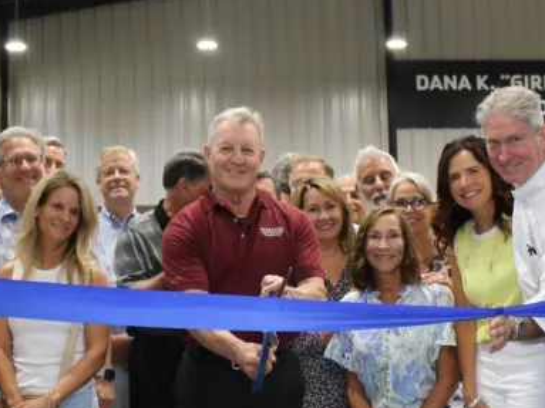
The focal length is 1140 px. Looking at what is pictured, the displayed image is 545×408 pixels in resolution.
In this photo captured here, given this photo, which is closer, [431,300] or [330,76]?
[431,300]

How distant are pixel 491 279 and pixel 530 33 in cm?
1172

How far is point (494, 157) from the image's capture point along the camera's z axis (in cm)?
390

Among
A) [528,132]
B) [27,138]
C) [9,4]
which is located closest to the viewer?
[528,132]

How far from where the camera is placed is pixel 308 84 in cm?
1495

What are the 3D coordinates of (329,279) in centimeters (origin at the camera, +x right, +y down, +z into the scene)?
(23, 30, 459)

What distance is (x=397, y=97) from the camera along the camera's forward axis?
14.8 meters

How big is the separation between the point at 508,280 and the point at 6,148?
228 cm

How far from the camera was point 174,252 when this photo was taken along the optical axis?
395 cm

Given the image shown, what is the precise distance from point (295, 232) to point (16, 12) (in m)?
11.2

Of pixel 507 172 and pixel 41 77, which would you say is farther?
pixel 41 77

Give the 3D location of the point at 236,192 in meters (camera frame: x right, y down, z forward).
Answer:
(-0.12, -0.04, 3.97)

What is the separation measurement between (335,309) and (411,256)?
83cm

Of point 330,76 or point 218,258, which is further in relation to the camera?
point 330,76

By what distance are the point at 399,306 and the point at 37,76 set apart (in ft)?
38.0

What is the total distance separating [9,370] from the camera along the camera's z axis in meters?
4.05

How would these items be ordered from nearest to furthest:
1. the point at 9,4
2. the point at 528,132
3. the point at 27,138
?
the point at 528,132
the point at 27,138
the point at 9,4

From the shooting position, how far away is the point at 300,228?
159 inches

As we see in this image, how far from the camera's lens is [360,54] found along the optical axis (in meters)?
15.0

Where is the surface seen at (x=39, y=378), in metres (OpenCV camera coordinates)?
(-0.83, 0.63, 4.05)

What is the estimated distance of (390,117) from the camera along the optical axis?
14912 millimetres

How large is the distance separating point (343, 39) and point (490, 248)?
11113 mm

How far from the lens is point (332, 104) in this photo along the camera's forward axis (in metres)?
15.0
